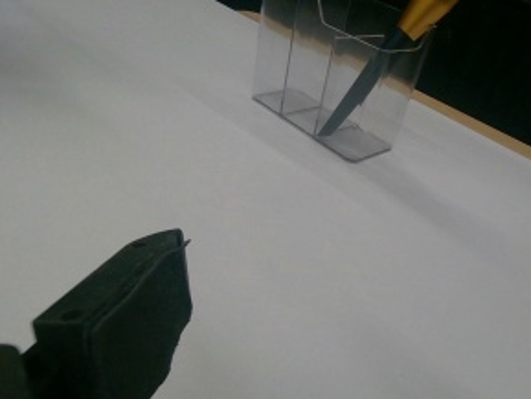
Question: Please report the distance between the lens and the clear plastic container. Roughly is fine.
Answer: 30 cm

